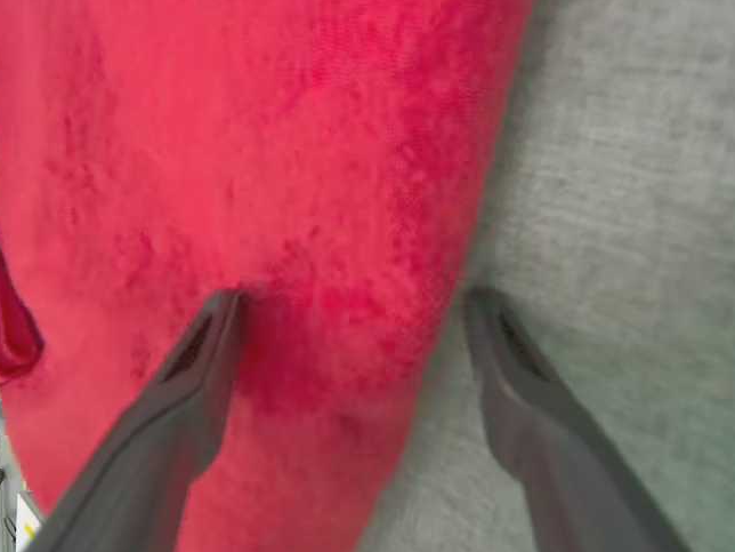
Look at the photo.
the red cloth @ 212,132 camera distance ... 104mm.
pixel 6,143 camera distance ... 136mm.
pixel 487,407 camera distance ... 88mm.
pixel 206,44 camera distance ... 99mm.
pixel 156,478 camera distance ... 70mm.
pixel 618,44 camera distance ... 77mm.
